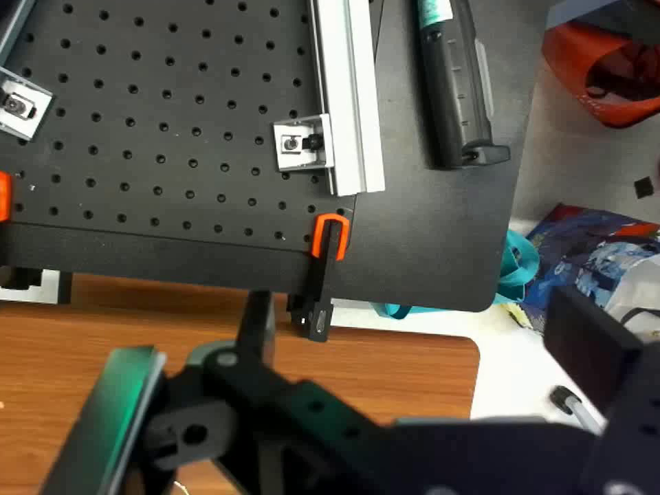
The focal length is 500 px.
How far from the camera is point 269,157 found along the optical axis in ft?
1.330

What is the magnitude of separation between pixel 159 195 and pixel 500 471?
36.1cm

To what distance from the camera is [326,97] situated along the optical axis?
393mm

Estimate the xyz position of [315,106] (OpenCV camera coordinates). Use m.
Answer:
(-0.011, -0.114, 0.406)

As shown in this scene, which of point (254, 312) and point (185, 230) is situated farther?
point (185, 230)

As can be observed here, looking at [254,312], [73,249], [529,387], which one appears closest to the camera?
[254,312]

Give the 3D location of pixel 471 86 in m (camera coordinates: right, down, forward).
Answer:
(0.113, -0.128, 0.402)

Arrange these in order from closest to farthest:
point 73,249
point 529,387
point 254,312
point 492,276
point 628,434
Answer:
point 628,434
point 254,312
point 73,249
point 492,276
point 529,387

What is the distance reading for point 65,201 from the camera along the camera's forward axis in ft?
1.260

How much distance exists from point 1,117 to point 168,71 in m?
0.123

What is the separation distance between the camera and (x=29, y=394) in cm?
40.2

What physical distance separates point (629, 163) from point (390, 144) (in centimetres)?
107.4

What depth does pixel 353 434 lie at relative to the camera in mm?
84

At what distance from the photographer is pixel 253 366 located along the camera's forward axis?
0.113m

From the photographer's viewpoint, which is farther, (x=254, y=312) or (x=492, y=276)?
(x=492, y=276)

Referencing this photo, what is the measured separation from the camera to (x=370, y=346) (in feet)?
1.469

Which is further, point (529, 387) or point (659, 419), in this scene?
point (529, 387)

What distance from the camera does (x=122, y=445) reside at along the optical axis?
0.285 ft

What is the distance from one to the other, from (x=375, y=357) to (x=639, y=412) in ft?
1.205

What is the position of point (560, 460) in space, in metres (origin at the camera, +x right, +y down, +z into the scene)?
(0.040, 0.037, 0.087)

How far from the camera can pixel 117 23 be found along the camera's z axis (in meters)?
0.373

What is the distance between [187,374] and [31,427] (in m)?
0.374

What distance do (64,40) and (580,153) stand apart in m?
1.170
